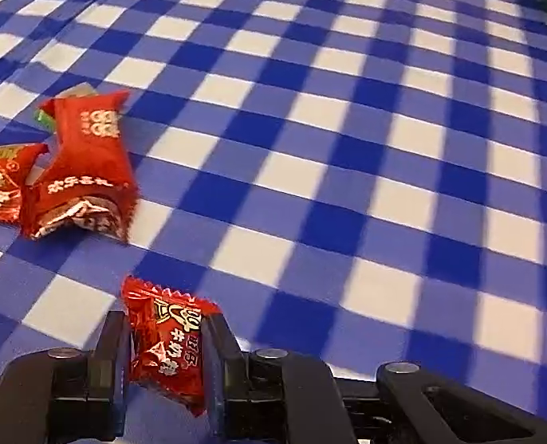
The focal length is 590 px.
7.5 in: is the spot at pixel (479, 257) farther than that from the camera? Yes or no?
yes
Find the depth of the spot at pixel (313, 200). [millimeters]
~271 mm
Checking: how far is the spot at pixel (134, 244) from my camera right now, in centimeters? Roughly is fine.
~24 cm
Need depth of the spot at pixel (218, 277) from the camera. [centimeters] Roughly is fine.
~24 cm
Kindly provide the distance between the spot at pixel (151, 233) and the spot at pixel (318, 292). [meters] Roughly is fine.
~0.08 m
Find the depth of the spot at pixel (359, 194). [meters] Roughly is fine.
~0.28 m
